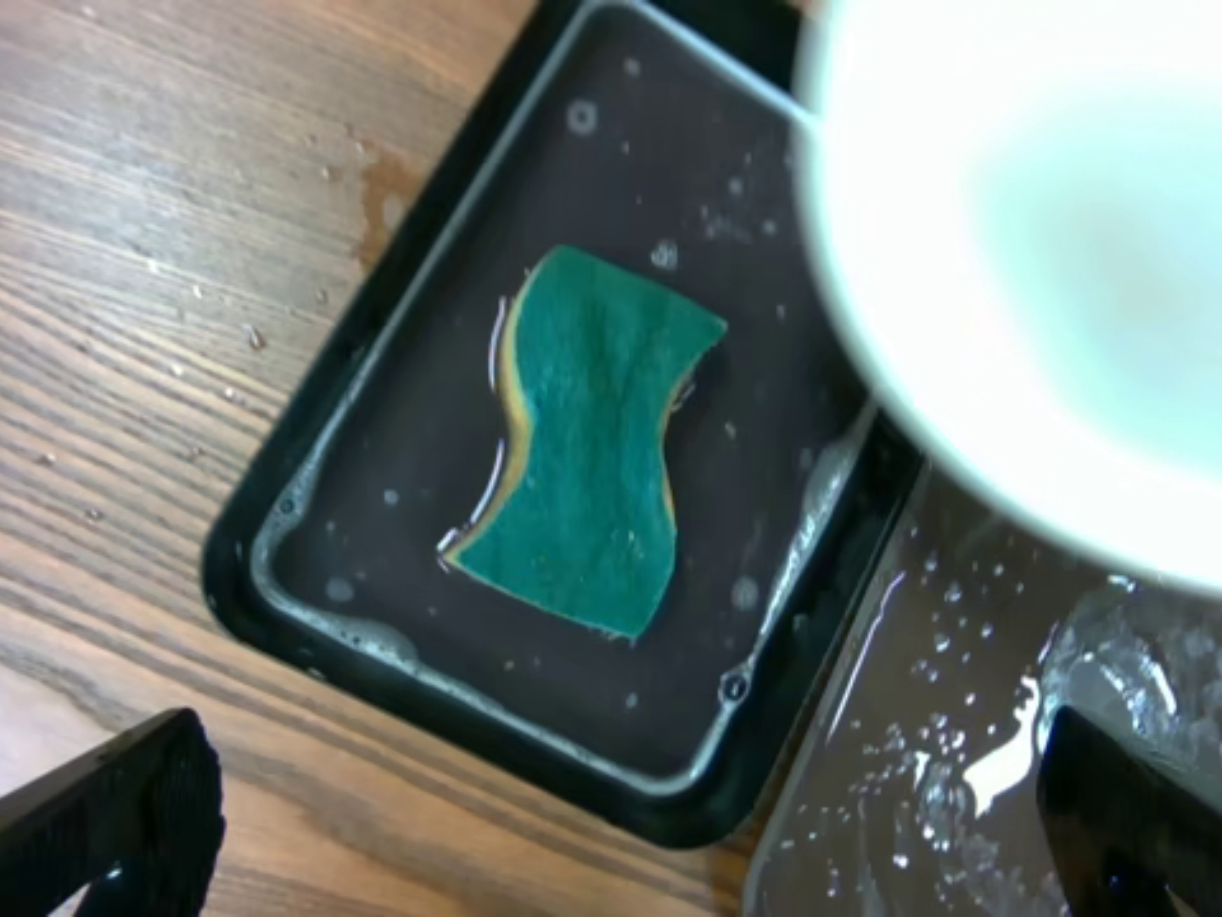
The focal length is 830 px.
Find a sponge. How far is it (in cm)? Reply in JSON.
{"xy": [609, 340], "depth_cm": 27.0}
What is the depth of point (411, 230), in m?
0.260
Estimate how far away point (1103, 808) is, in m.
0.083
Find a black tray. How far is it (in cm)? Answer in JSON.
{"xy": [642, 727], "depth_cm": 29.2}
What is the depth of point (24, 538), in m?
0.259
